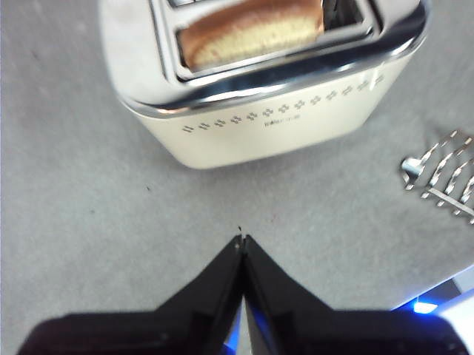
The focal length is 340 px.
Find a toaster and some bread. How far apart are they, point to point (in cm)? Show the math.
Toaster: at (285, 100), depth ≈ 25.1 cm
Bread: at (250, 29), depth ≈ 22.9 cm
Difference across the image ≈ 5.0 cm
Depth difference = 25.1 − 22.9 = 2.2 cm
Total distance = √(difference across the image² + depth difference²) = √(5.0² + 2.2²) = 5.5 cm
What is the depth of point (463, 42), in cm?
43.2
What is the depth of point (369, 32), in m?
0.243
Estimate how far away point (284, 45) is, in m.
0.240
